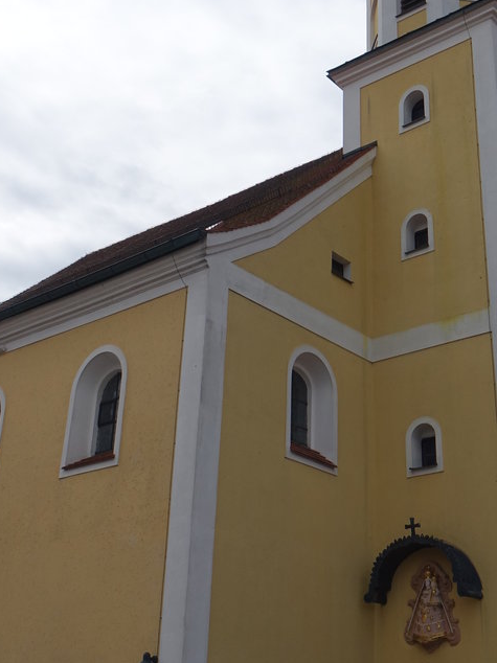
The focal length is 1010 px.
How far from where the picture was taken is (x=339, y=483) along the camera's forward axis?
14.8 m

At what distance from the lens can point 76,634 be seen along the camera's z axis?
1306cm

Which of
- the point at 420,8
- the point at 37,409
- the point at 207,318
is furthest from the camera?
the point at 420,8

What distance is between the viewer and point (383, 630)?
48.0 ft

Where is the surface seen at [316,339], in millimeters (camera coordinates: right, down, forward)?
(1028, 115, 15244)

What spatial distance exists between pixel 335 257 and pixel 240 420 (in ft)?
13.6

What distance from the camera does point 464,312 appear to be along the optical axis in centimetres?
1558

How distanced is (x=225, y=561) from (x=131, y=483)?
171 cm

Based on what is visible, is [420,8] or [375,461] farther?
[420,8]

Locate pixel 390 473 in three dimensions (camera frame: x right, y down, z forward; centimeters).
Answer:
(218, 216, 1548)

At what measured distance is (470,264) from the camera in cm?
1586

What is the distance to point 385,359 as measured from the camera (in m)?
16.3

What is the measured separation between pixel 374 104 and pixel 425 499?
25.5ft

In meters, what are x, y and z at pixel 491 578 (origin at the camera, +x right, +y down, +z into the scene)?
(3.26, 3.32, 13.60)

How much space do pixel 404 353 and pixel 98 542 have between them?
567cm

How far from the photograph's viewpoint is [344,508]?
1479cm

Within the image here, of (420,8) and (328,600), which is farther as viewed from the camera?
(420,8)

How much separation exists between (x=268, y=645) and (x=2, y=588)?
419 centimetres

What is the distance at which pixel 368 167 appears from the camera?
1789 cm

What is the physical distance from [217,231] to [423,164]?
526cm

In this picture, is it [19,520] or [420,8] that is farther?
[420,8]

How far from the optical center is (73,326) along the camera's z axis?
15.5 metres

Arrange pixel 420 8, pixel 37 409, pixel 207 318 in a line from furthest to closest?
1. pixel 420 8
2. pixel 37 409
3. pixel 207 318
